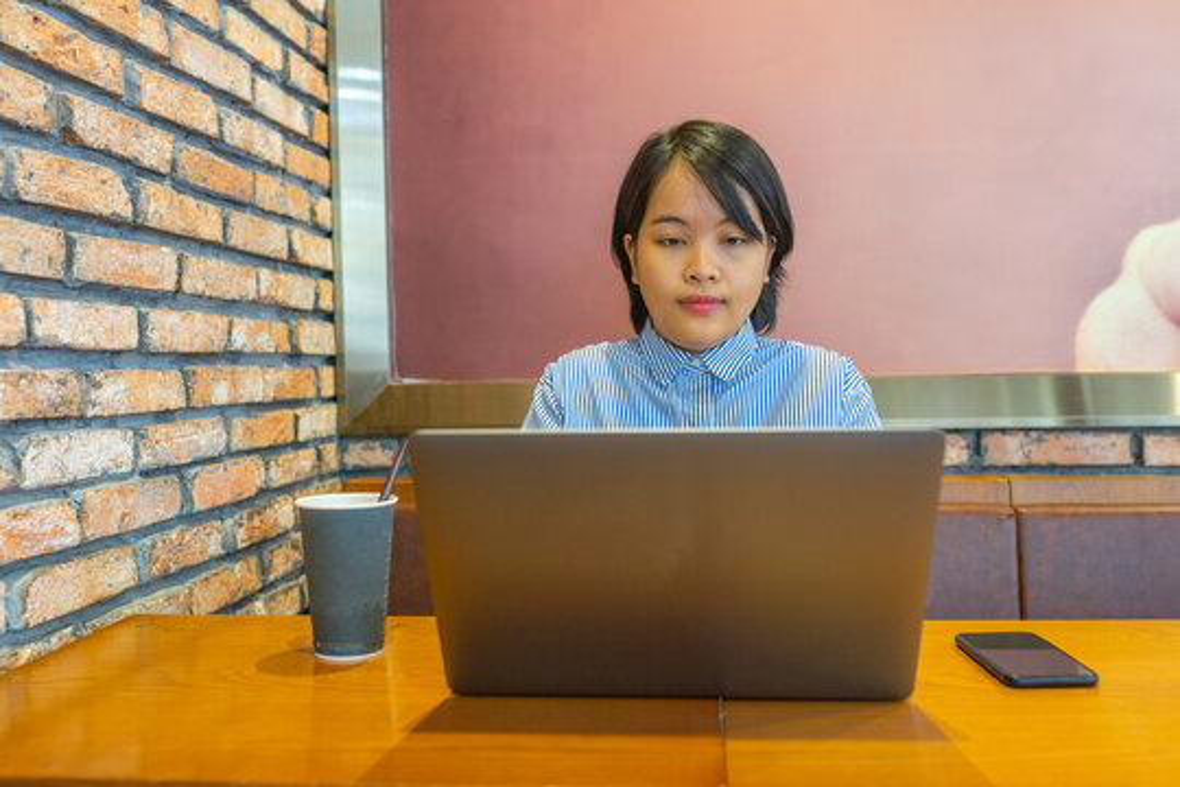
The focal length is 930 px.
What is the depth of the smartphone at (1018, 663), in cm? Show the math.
Edge pixels: (955, 637), (1098, 680)
Physical span across the view: about 14.6 cm
Span in the image = sqrt((1098 - 955)^2 + (680 - 637)^2) = 149 px
Distance = focal length * physical span / span in the image = 930 * 14.6 / 149 = 91.1 cm
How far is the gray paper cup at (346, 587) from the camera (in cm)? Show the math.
Edge pixels: (346, 492), (346, 662)
Physical span across the view: about 17.3 cm
Span in the image = 662 - 492 = 170 px
Distance = focal length * physical span / span in the image = 930 * 17.3 / 170 = 94.6 cm
